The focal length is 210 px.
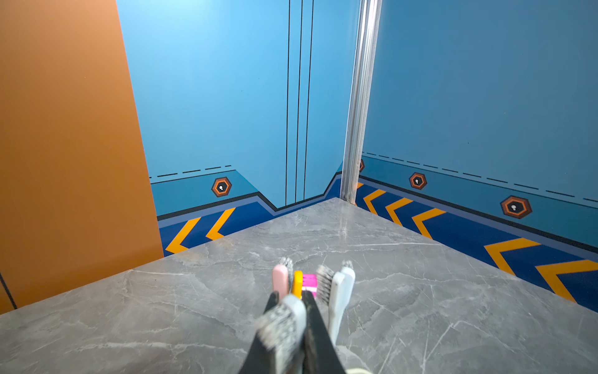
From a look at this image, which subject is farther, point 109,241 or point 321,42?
point 321,42

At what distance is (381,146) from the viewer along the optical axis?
0.67 metres

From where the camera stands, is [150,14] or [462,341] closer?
[462,341]

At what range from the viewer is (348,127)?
70.9 centimetres

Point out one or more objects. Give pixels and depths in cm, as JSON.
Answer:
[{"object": "white toothbrush", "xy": [288, 321], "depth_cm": 7.1}]

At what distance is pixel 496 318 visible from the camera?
325 millimetres

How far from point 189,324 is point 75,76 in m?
0.37

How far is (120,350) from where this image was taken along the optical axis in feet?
0.86

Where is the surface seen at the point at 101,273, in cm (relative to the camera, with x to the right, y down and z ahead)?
(-34.9, 15.4, 38.2)

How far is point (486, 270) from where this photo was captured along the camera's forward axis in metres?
0.42

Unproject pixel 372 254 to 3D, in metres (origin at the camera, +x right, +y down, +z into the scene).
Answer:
(0.174, 0.145, 0.457)

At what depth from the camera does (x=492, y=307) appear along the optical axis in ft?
1.12

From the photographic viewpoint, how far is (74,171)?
12.85 inches

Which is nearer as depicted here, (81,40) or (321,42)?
(81,40)

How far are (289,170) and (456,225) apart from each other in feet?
1.50

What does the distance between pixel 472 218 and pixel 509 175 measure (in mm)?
119

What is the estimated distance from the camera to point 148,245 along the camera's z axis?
41.9cm

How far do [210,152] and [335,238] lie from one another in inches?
13.47
